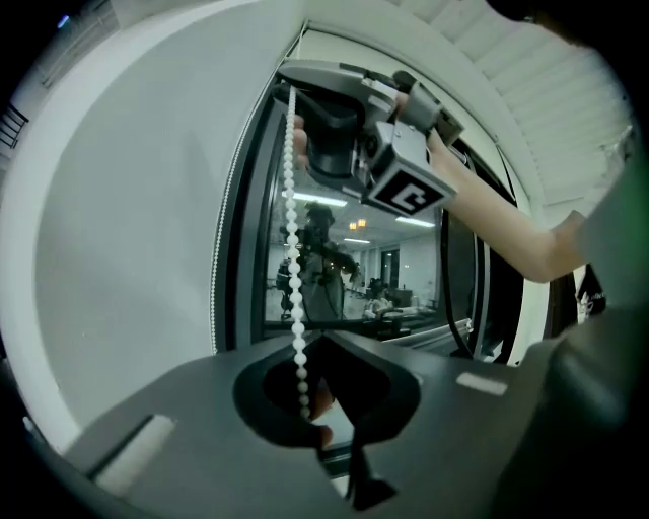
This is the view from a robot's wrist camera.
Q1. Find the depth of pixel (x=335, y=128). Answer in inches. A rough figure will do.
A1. 4 inches

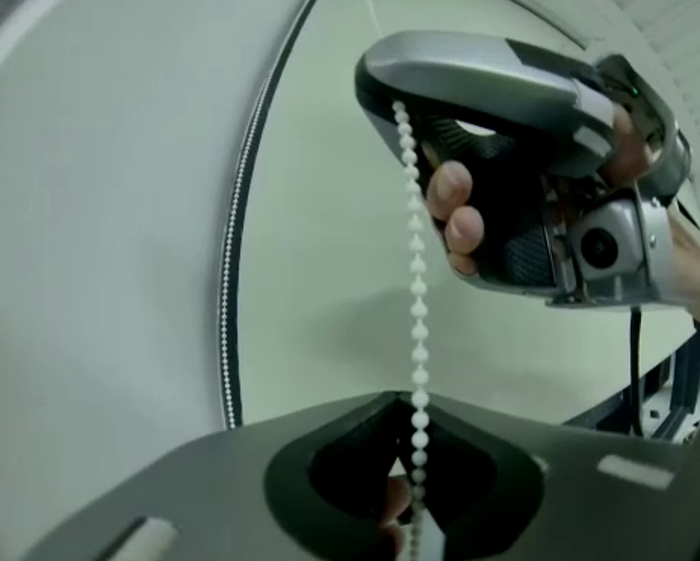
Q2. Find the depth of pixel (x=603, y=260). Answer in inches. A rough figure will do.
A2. 3 inches

